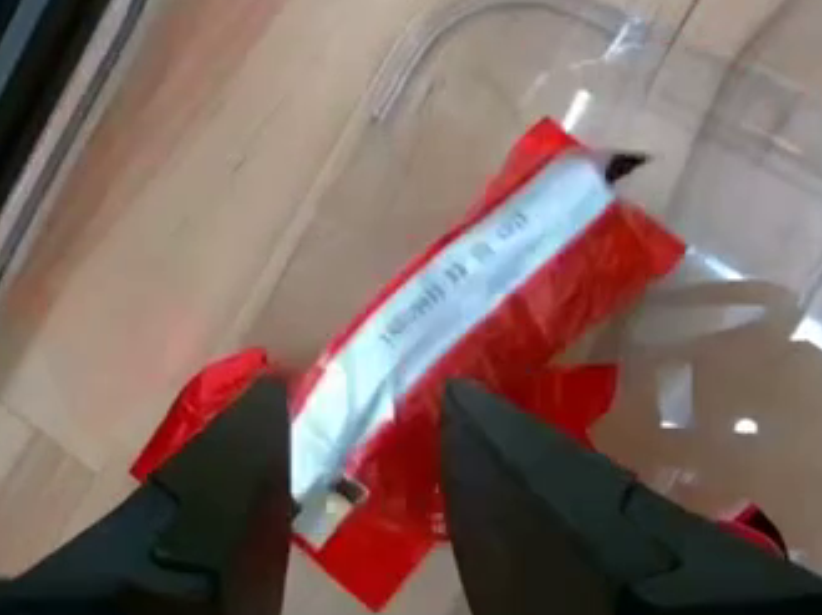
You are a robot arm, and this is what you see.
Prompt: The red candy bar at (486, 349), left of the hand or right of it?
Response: right

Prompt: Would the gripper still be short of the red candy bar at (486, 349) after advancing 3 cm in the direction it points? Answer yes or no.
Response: no

